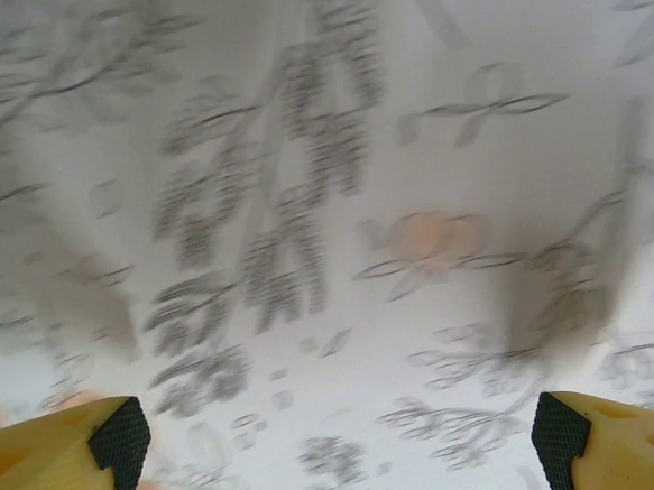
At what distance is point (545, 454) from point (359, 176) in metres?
0.070

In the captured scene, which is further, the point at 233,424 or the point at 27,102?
the point at 233,424

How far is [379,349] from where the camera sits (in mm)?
100

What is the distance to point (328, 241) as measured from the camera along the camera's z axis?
86mm

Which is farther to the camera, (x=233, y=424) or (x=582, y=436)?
(x=233, y=424)

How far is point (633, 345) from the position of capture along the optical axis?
0.095m

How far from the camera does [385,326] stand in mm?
96

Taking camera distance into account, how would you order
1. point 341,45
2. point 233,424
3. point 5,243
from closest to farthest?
point 341,45, point 5,243, point 233,424

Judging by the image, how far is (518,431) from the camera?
0.366 ft

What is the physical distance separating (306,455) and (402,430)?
0.029 meters

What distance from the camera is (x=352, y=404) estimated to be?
0.110 m

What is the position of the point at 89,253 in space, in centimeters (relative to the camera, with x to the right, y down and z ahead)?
(-5.0, 0.2, 9.2)

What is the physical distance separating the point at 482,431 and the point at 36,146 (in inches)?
4.70

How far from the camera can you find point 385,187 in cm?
8.0

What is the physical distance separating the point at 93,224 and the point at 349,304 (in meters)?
0.054

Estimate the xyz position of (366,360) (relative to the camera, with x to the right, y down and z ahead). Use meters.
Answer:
(0.009, 0.027, 0.102)

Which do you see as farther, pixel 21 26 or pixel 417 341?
pixel 417 341

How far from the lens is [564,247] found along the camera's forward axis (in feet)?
0.273

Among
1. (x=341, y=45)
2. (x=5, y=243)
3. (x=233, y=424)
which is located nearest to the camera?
(x=341, y=45)

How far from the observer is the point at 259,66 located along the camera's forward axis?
0.232 feet

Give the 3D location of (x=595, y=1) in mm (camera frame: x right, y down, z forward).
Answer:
(39, -36, 63)
